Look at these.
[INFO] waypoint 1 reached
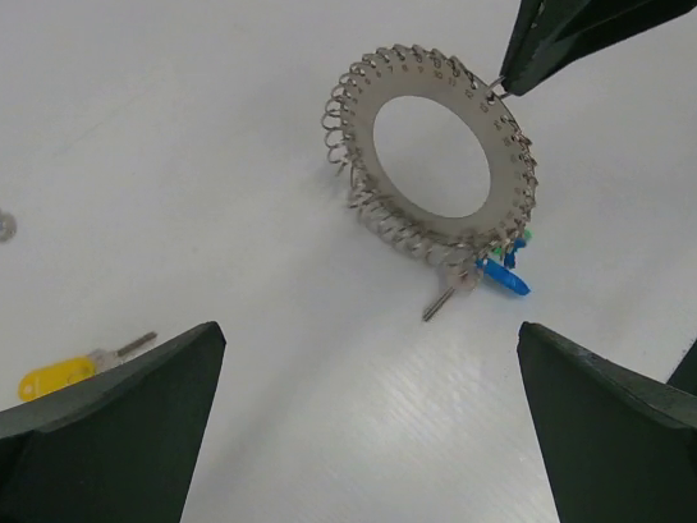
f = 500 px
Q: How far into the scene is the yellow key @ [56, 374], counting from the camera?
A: Approximately 32.9 centimeters
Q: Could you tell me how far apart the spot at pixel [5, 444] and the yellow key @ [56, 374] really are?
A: Approximately 30.5 centimeters
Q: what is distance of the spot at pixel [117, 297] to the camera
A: Approximately 35.5 centimeters
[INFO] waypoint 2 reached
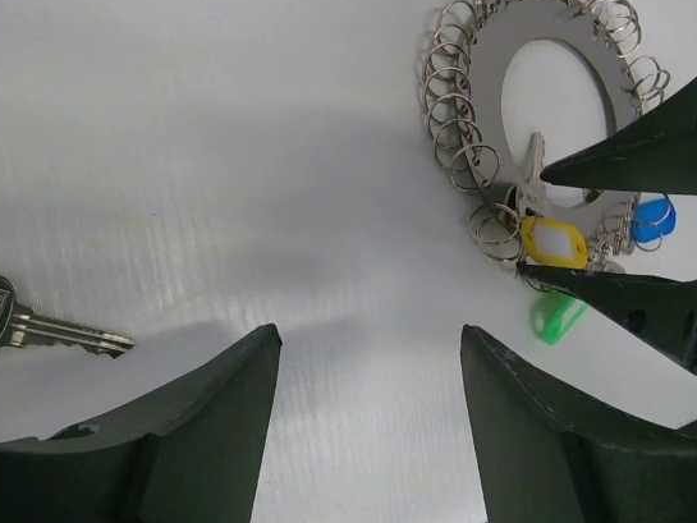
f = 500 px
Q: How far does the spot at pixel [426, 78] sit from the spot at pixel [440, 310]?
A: Approximately 9.8 centimeters
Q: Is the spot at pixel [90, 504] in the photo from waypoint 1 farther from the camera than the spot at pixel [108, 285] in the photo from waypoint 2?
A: No
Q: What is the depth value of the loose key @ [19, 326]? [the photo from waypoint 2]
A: Approximately 14.4 centimeters
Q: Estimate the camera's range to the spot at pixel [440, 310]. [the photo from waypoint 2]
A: Approximately 21.3 centimeters
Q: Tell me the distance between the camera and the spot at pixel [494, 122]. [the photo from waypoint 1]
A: Approximately 26.2 centimeters
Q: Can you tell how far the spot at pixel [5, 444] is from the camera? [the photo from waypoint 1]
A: Approximately 6.5 centimeters
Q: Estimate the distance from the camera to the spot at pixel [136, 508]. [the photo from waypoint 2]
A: Approximately 6.1 centimeters
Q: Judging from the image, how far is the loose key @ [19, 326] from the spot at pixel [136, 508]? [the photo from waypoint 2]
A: Approximately 10.7 centimeters
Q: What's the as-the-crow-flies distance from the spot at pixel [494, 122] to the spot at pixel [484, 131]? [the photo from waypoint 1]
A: Approximately 0.9 centimeters
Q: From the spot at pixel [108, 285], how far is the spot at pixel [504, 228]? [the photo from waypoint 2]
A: Approximately 16.5 centimeters
